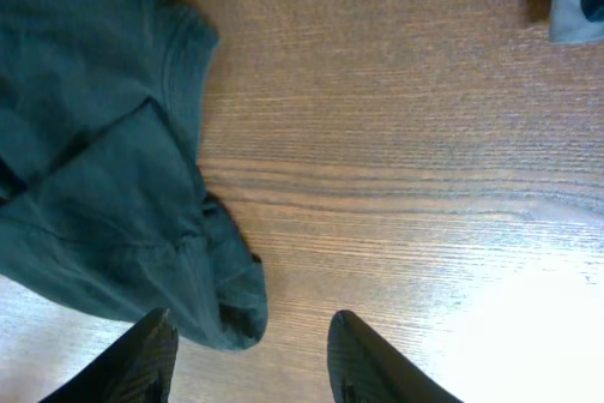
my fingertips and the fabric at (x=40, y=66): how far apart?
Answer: 26.3 cm
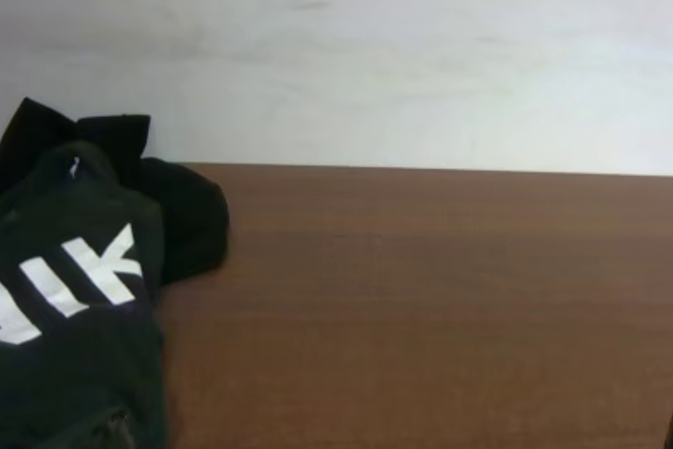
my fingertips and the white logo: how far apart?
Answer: 33.2 cm
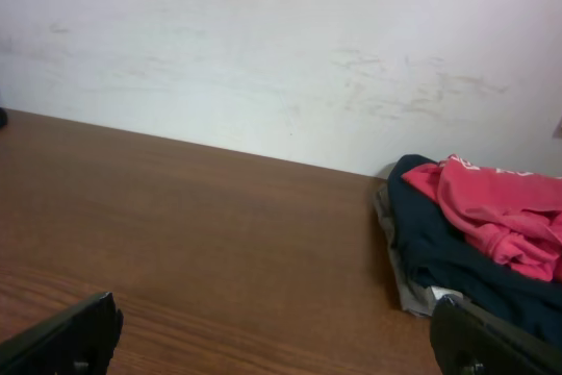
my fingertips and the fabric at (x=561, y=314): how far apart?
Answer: 32.5 cm
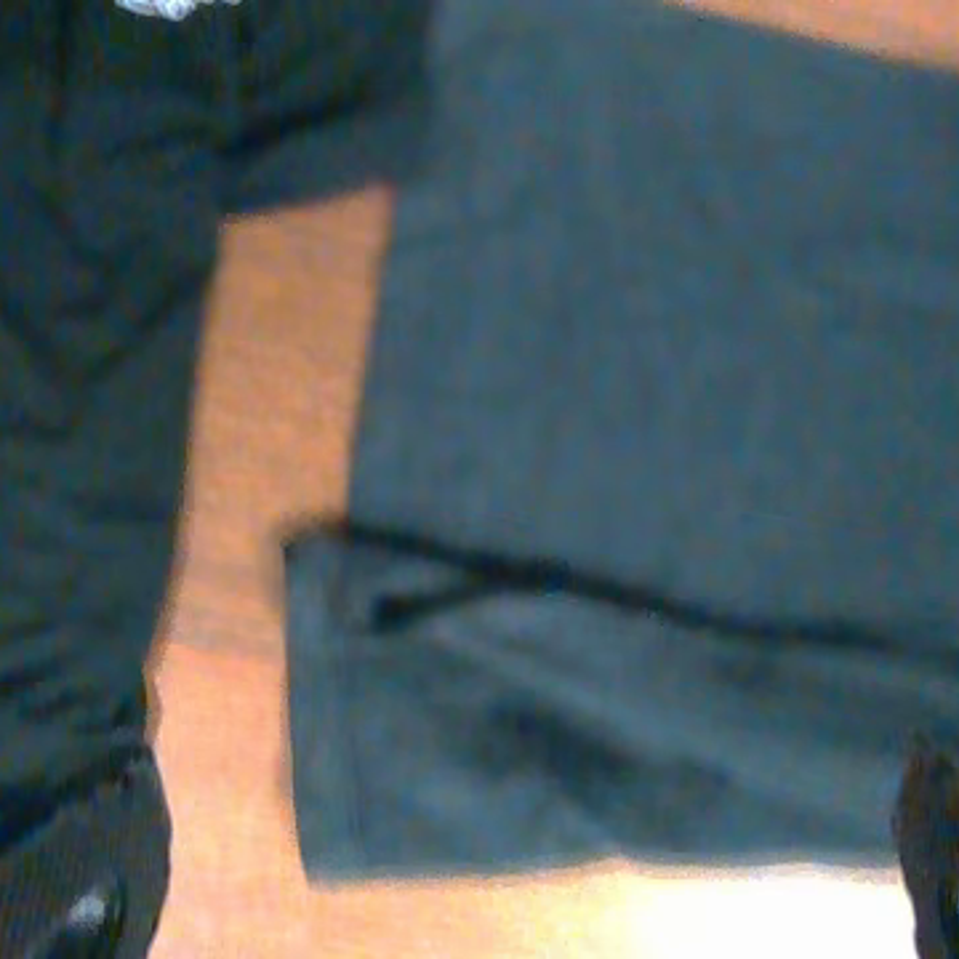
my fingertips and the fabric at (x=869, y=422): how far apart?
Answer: 30.7 cm
